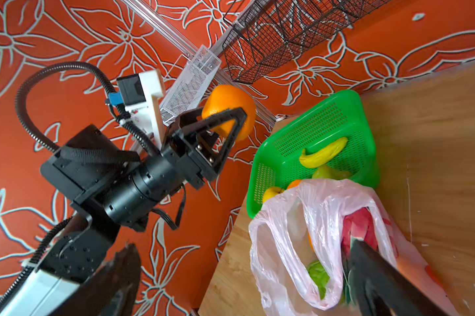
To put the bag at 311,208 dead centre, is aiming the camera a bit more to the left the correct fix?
no
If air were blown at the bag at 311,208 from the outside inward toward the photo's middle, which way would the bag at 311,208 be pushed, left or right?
left
